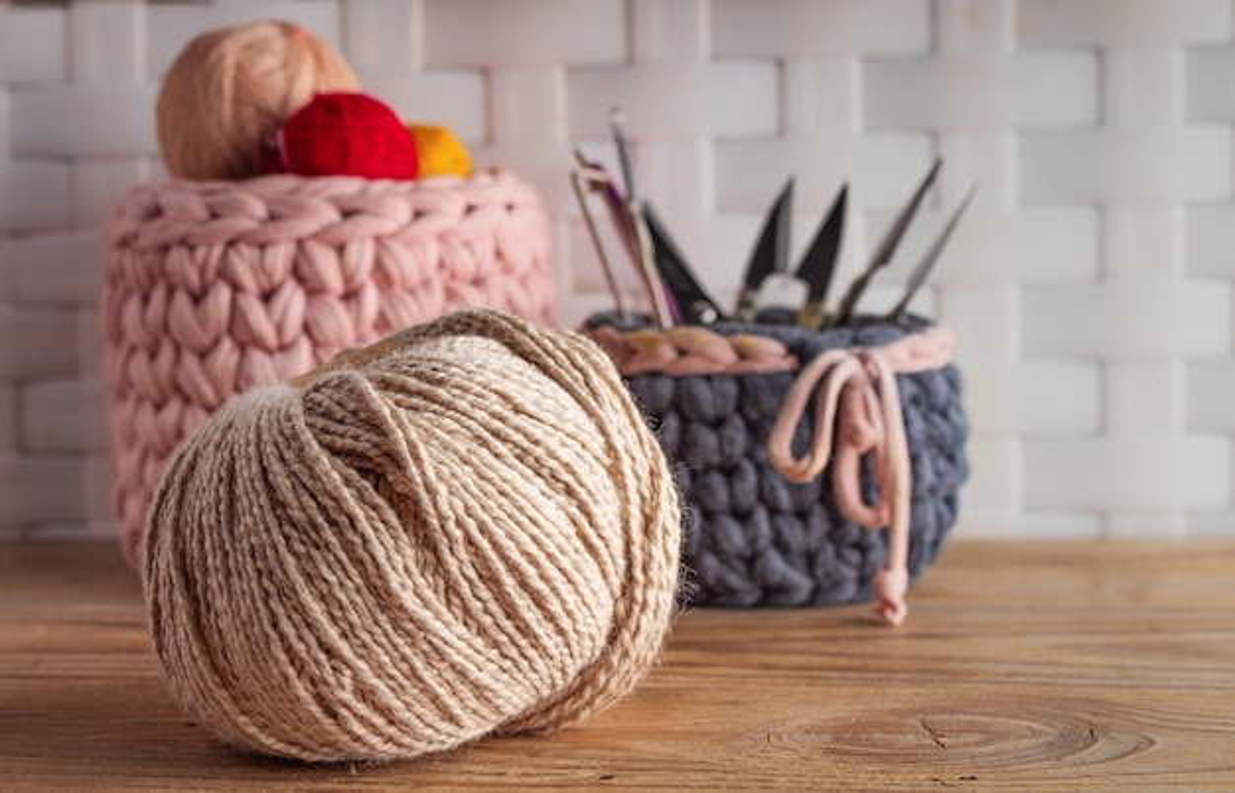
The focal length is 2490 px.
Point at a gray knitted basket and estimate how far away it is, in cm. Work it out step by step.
Location: (782, 511)
Opposite edges: (667, 452), (959, 488)
Apparent span = √((959 − 667)² + (488 − 452)²) = 294 px
Actual span ≈ 8.4 cm
Depth = focal length × actual span ÷ apparent span = 2490 × 8.4 ÷ 294 = 71.1 cm
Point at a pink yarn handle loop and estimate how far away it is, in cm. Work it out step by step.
Location: (859, 434)
Opposite edges: (855, 348), (890, 624)
Apparent span = √((890 − 855)² + (624 − 348)²) = 278 px
Actual span ≈ 7.8 cm
Depth = focal length × actual span ÷ apparent span = 2490 × 7.8 ÷ 278 = 69.9 cm
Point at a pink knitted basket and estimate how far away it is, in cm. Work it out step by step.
Location: (289, 290)
Opposite edges: (107, 358), (537, 196)
Apparent span = √((537 − 107)² + (358 − 196)²) = 460 px
Actual span ≈ 13.2 cm
Depth = focal length × actual span ÷ apparent span = 2490 × 13.2 ÷ 460 = 71.5 cm
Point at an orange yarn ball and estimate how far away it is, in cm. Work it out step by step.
Location: (239, 95)
Opposite edges: (160, 150), (320, 40)
Apparent span = √((320 − 160)² + (150 − 40)²) = 194 px
Actual span ≈ 5.7 cm
Depth = focal length × actual span ÷ apparent span = 2490 × 5.7 ÷ 194 = 73.2 cm
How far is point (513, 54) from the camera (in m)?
0.820
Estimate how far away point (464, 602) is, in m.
0.562
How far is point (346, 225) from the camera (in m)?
0.705
